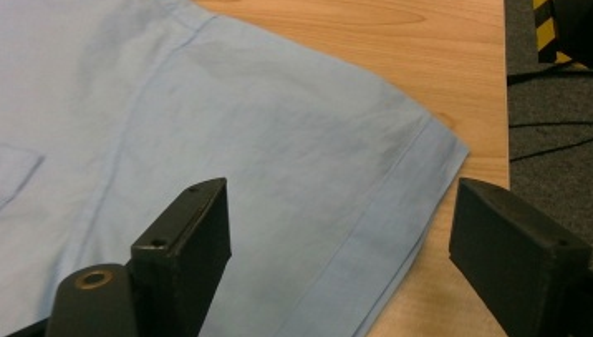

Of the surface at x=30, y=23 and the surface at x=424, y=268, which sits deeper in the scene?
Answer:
That would be the surface at x=30, y=23.
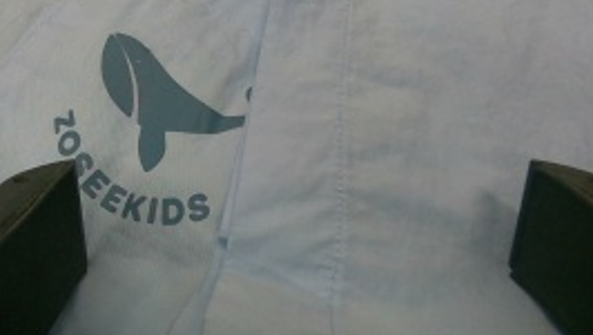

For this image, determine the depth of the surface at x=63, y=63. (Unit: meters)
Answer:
Close to 0.386 meters.
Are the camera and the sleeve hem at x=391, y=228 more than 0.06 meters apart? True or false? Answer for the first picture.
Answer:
true
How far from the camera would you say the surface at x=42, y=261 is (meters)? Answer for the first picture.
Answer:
Around 0.127 meters.
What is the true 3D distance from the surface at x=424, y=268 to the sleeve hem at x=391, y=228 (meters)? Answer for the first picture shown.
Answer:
0.017 meters or so.
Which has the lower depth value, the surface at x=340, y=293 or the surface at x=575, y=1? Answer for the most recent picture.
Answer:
the surface at x=340, y=293
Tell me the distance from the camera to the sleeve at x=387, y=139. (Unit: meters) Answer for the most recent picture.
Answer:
The depth is 0.372 meters.
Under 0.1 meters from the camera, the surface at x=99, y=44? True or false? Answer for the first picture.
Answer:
false
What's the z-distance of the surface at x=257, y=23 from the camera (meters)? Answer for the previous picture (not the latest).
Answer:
The camera is 0.181 meters from the surface at x=257, y=23.
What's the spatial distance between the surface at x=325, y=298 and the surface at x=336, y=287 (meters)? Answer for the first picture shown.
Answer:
The distance is about 0.005 meters.
